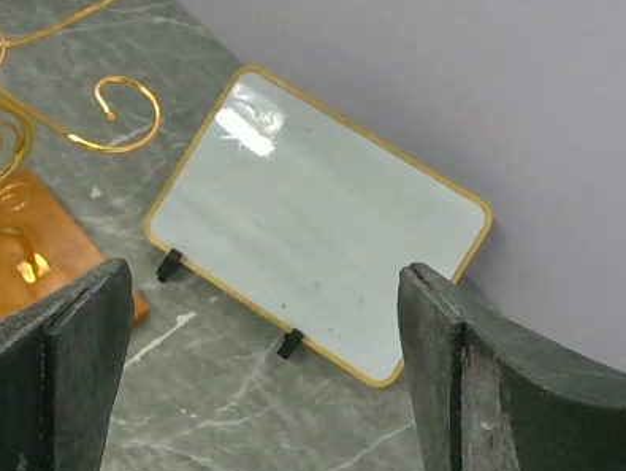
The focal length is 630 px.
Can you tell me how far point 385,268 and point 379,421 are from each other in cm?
15.0

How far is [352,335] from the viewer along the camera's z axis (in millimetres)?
623

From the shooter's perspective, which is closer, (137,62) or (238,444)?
(238,444)

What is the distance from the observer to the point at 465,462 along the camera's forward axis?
0.102 metres

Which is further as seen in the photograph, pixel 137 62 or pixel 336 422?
pixel 137 62

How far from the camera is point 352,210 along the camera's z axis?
0.623 m

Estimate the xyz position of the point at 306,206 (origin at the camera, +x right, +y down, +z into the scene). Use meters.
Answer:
(-0.007, -0.029, 0.627)

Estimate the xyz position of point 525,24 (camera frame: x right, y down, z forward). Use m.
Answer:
(0.176, -0.175, 0.513)

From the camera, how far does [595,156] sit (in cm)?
53.4

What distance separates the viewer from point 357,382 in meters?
0.643

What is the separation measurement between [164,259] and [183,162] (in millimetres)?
101

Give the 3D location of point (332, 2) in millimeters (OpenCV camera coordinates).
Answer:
(20, -249, 653)

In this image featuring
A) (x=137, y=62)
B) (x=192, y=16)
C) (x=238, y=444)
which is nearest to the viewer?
(x=238, y=444)

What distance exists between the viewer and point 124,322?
0.449 ft

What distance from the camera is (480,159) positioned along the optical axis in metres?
0.626

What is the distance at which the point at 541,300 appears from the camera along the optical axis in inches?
26.64

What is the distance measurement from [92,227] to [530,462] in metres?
0.638

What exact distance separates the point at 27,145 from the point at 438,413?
1.369 feet

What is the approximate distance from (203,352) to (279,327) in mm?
83

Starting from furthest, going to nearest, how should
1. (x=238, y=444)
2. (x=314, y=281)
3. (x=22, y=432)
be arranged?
1. (x=314, y=281)
2. (x=238, y=444)
3. (x=22, y=432)

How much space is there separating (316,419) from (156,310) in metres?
0.192

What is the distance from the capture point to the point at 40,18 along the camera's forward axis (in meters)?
0.785

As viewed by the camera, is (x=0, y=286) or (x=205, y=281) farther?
(x=205, y=281)
